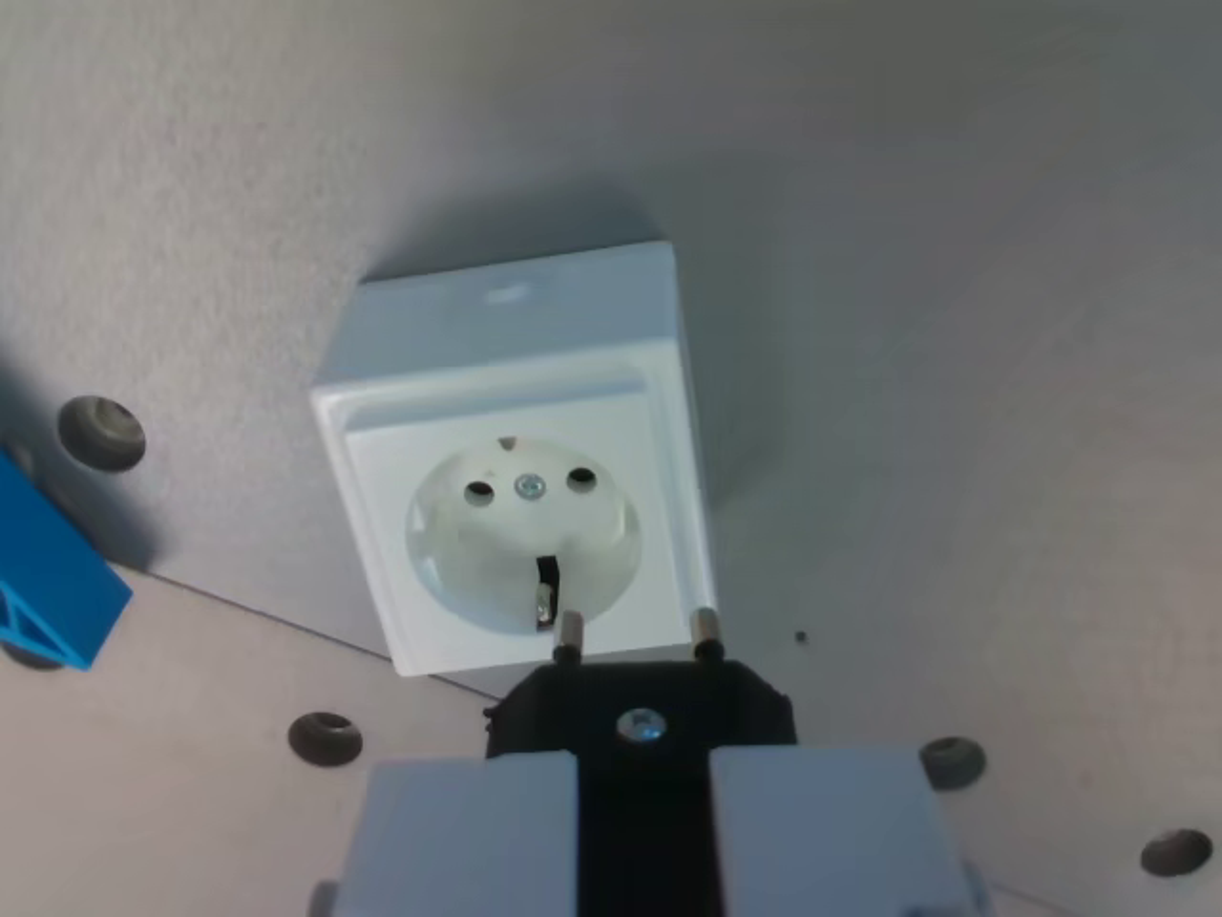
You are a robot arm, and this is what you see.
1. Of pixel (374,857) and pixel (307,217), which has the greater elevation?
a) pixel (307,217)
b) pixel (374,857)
b)
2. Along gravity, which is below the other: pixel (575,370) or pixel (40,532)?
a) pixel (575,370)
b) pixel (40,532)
b)
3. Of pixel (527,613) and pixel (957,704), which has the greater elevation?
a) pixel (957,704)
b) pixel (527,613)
b)
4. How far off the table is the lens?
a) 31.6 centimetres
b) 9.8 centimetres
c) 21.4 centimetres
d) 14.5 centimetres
c)
